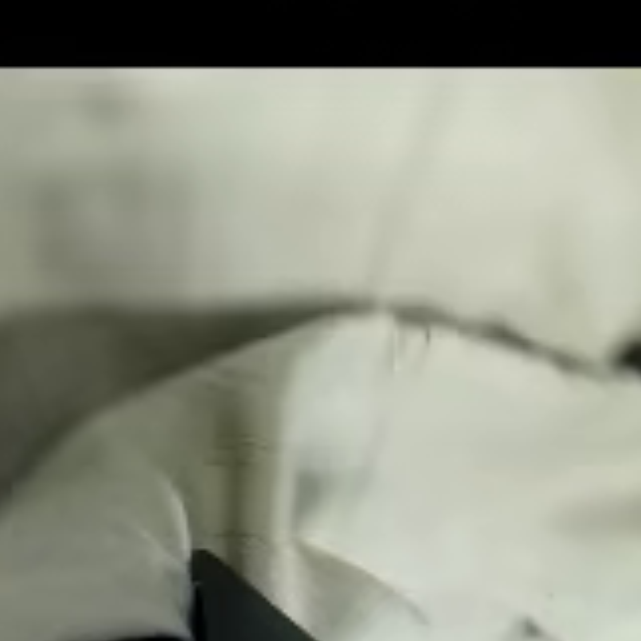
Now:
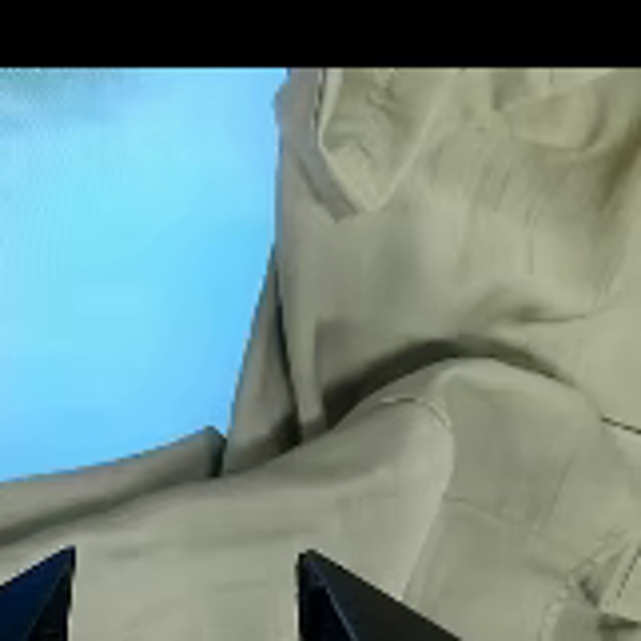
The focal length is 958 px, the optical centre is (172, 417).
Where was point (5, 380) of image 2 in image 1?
out of view
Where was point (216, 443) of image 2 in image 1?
out of view
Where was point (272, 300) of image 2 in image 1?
out of view
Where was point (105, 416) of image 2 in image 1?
out of view
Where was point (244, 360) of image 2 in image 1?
out of view
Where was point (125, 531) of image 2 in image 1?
out of view
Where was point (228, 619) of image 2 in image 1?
out of view
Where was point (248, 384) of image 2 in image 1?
out of view
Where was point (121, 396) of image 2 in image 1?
out of view
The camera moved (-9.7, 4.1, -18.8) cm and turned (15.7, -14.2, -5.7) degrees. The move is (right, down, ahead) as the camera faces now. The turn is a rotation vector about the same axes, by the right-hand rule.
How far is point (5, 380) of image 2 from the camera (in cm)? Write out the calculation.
Match in image 1: out of view, so can't triangulate
Estimated depth ≈ 32.6 cm
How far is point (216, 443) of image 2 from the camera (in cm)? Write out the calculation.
Match in image 1: out of view, so can't triangulate
Estimated depth ≈ 35.5 cm
